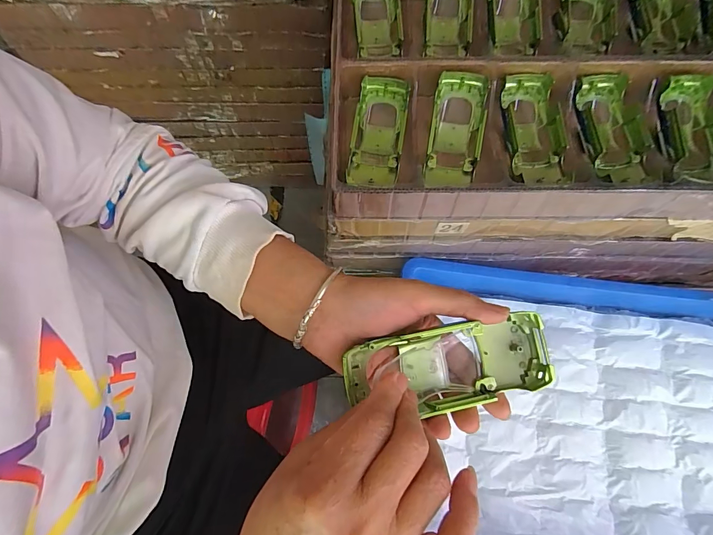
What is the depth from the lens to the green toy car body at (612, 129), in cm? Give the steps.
Edge pixels: (590, 74), (632, 184)
Physical size across the line of sight ≈ 12.5 cm
Size in pixels = sqrt((632 - 590)^2 + (184 - 74)^2) = 118 px
Focal length ≈ 370 px
Distance = focal length * physical size / size in pixels = 370 * 12.5 / 118 = 39.2 cm
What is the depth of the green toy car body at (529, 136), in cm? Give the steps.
Edge pixels: (525, 72), (542, 185)
Physical size across the line of sight ≈ 12.0 cm
Size in pixels = sqrt((542 - 525)^2 + (185 - 72)^2) = 114 px
Distance = focal length * physical size / size in pixels = 370 * 12.0 / 114 = 38.9 cm
